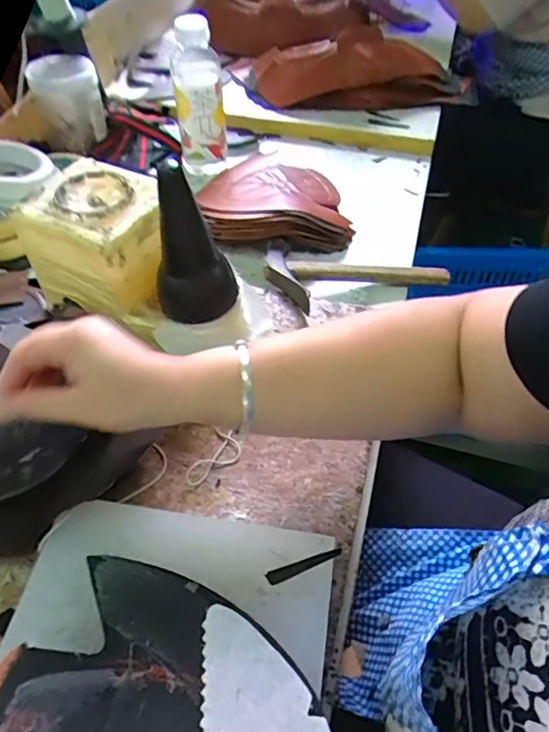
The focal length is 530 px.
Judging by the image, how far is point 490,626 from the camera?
0.776ft

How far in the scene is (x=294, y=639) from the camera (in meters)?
0.323

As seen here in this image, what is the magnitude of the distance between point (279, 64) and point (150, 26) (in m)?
0.275

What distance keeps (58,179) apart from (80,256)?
8.6 centimetres

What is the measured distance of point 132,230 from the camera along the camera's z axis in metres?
0.445

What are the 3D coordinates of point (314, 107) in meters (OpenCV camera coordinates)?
(0.063, -0.404, 0.835)

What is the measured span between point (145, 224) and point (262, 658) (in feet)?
1.110

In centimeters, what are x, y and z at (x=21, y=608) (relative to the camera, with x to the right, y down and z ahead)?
(-16.1, 15.4, 33.9)

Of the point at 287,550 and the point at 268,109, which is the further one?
the point at 268,109

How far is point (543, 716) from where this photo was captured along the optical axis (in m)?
0.197

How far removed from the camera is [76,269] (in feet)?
1.545

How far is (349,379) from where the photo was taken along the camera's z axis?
354mm

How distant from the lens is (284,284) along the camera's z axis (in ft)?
1.831

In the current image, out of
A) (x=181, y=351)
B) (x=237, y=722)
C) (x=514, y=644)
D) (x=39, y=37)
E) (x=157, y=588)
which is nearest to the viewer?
(x=514, y=644)

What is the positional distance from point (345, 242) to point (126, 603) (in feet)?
1.545

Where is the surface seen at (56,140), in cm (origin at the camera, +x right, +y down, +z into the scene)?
(-30.5, -31.5, 74.8)

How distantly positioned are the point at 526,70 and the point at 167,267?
0.924 meters

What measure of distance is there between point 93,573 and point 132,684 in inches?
2.87

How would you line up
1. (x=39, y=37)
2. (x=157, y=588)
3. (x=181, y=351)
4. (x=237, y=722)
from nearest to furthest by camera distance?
1. (x=237, y=722)
2. (x=157, y=588)
3. (x=181, y=351)
4. (x=39, y=37)

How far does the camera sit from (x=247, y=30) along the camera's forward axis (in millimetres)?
975

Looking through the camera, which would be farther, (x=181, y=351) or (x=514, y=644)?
(x=181, y=351)

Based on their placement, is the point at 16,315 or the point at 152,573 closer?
the point at 152,573

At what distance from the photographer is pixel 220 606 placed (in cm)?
32.9
